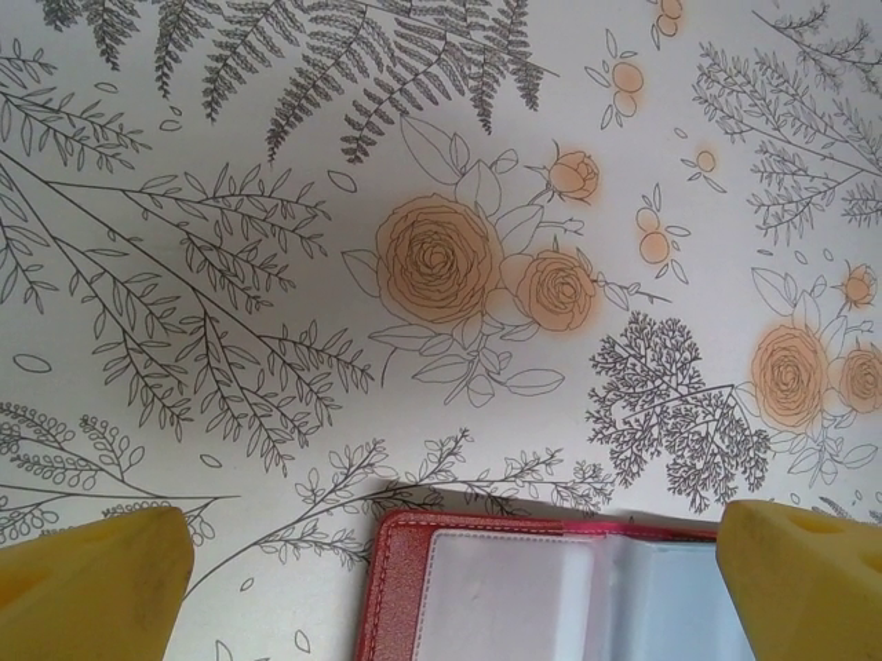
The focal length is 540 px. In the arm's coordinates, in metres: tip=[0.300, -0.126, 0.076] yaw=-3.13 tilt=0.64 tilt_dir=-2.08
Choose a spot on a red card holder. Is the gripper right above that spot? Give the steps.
Red card holder: at (403, 547)
Going straight down, the gripper lands at: (377, 473)
Error right in the image ≈ 0.006 m
Error up in the image ≈ -0.020 m
Image right, in the arm's axes = (cos(yaw), sin(yaw)) = (cos(-3.13), sin(-3.13)) = (-1.000, -0.012)
Image up, in the arm's axes = (-sin(yaw), cos(yaw)) = (0.012, -1.000)
Move = error right · image right + error up · image up = 0.006 · (-1.000, -0.012) + (-0.020) · (0.012, -1.000) = (-0.006, 0.020) m
Target = tip + move = (0.300, -0.126) + (-0.006, 0.020) = (0.294, -0.106) m
Length of the move = √((-0.006)² + 0.020²) = 0.021 m
Lined up (within 0.02 m)? 0.021 ≥ 0.02, so no
